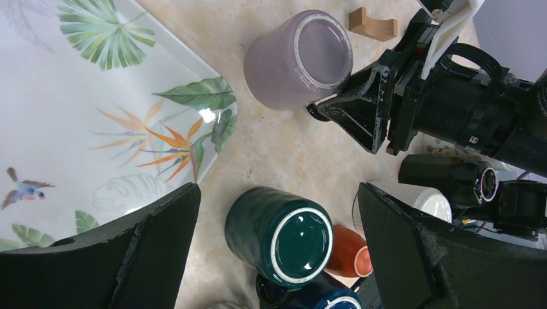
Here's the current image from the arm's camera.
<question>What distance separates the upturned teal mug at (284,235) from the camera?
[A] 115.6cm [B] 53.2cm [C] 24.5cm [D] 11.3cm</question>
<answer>C</answer>
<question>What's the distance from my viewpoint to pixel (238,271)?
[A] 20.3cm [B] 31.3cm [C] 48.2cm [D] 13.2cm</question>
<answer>B</answer>
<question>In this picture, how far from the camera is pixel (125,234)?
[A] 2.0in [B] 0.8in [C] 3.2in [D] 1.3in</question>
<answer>C</answer>
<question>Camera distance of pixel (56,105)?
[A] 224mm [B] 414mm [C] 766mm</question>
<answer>A</answer>
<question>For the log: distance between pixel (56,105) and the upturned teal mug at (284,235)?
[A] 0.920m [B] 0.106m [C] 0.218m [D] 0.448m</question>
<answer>C</answer>
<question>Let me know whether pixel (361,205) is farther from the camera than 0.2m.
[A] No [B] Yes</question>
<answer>A</answer>
